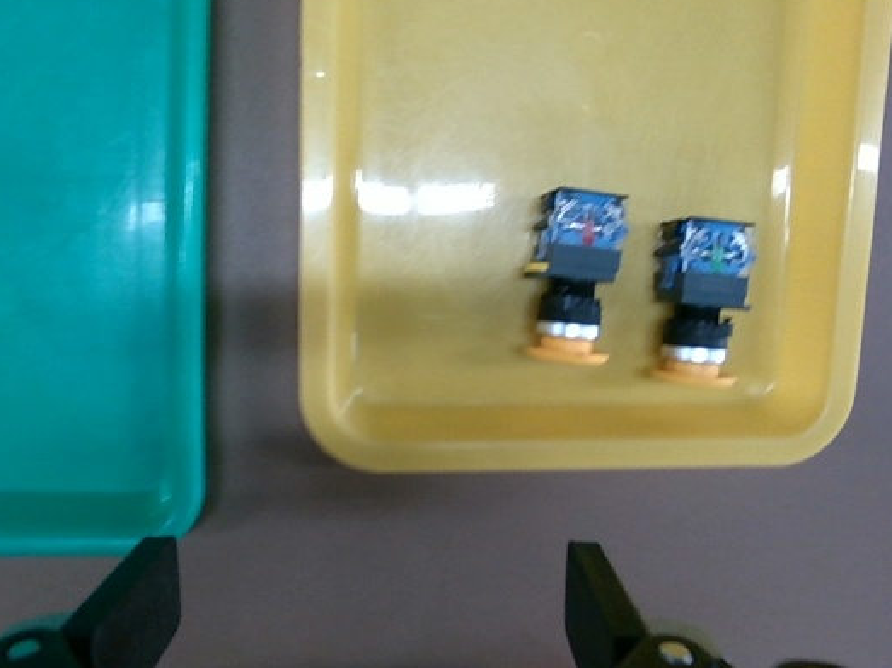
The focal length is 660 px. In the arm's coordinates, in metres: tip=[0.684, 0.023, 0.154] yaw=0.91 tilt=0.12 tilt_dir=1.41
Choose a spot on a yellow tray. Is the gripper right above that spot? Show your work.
Yellow tray: at (684, 60)
Spot straight below the gripper: (364, 434)
Error right in the picture ~ 0.157 m
Error up in the picture ~ 0.174 m
Picture right, in the arm's axes = (cos(yaw), sin(yaw)) = (cos(0.91), sin(0.91)) = (0.614, 0.790)
Picture up, in the arm's axes = (-sin(yaw), cos(yaw)) = (-0.790, 0.614)
Move = error right * picture right + error up * picture up = 0.157 * (0.614, 0.790) + 0.174 * (-0.790, 0.614) = (-0.041, 0.231) m
New position = tip + move = (0.684, 0.023) + (-0.041, 0.231) = (0.643, 0.254) m
Distance to move = sqrt((-0.041)**2 + 0.231**2) = 0.235 m
Lined up (within 0.02 m)? 0.235 >= 0.02, so no
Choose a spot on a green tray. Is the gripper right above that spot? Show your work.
Green tray: at (40, 34)
Spot straight below the gripper: (364, 434)
Error right in the picture ~ -0.139 m
Error up in the picture ~ 0.178 m
Picture right, in the arm's axes = (cos(yaw), sin(yaw)) = (cos(0.91), sin(0.91)) = (0.614, 0.790)
Picture up, in the arm's axes = (-sin(yaw), cos(yaw)) = (-0.790, 0.614)
Move = error right * picture right + error up * picture up = -0.139 * (0.614, 0.790) + 0.178 * (-0.790, 0.614) = (-0.226, -0.001) m
New position = tip + move = (0.684, 0.023) + (-0.226, -0.001) = (0.458, 0.022) m
Distance to move = sqrt((-0.226)**2 + (-0.001)**2) = 0.226 m
Lined up (within 0.02 m)? 0.226 >= 0.02, so no
